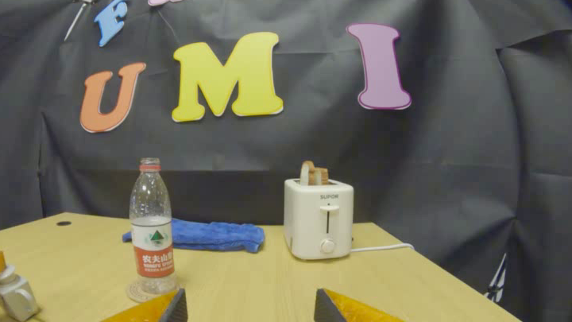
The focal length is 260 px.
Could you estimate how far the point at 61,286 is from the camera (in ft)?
0.778

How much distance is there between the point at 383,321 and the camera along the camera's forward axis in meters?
0.092

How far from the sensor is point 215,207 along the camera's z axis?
0.702m

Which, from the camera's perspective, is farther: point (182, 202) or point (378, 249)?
point (182, 202)

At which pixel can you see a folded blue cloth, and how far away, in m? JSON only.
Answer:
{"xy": [210, 234], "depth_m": 0.551}

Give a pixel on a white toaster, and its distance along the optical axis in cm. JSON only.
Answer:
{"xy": [319, 229], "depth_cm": 45.4}

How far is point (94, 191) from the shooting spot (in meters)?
0.735

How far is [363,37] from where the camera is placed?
2.120ft

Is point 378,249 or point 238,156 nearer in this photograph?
point 378,249

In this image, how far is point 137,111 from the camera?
72.8 cm

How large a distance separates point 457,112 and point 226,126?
2.201 feet

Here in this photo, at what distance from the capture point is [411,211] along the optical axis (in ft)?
2.081

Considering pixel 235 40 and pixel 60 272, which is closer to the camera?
pixel 60 272

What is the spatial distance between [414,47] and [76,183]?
130.7cm

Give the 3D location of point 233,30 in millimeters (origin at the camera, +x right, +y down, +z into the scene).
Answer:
(-151, -486, 716)

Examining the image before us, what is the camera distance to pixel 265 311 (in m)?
0.284

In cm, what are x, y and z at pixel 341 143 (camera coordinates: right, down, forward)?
(14.6, -5.3, 65.9)

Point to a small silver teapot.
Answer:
[13, 294]

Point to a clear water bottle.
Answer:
(152,231)

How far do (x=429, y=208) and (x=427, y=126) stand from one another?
252mm

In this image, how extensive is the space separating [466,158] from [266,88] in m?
0.614
